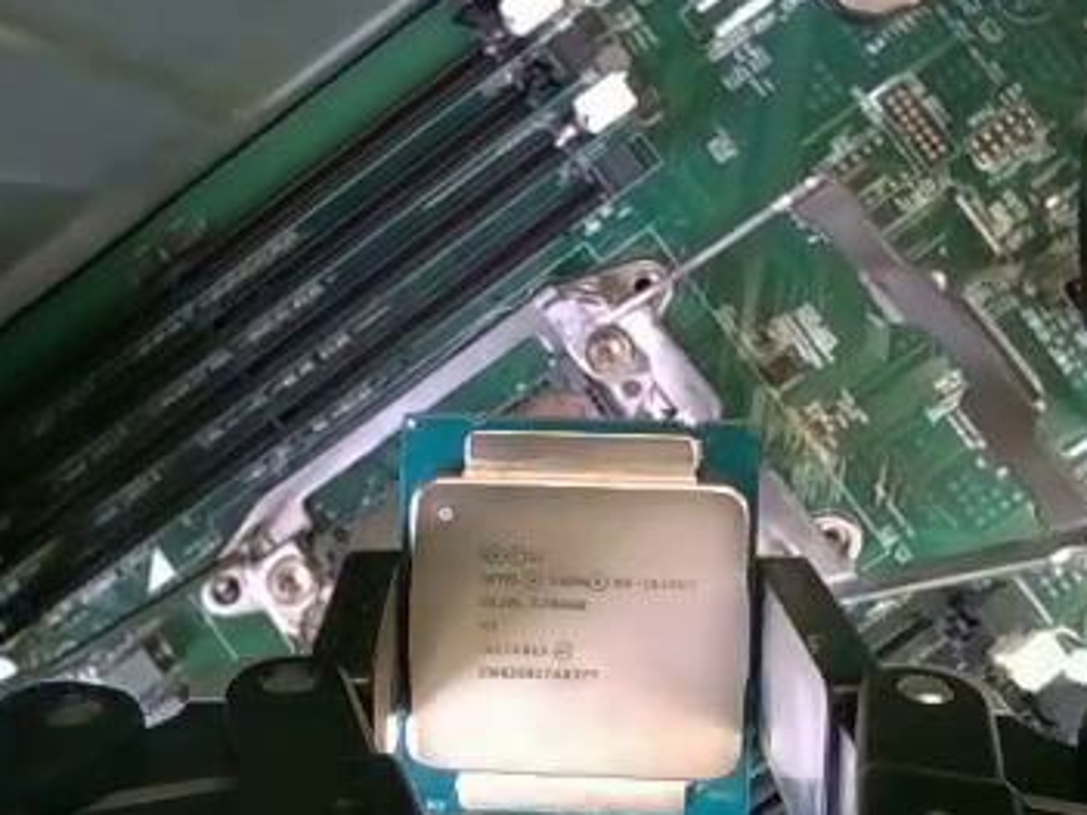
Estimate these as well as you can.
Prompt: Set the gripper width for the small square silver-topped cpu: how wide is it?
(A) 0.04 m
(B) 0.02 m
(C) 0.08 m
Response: (A) 0.04 m

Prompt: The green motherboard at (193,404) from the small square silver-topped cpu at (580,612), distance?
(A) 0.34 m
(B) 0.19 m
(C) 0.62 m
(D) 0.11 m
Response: (D) 0.11 m

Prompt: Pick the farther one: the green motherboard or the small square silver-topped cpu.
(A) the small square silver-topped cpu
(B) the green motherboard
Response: (B) the green motherboard

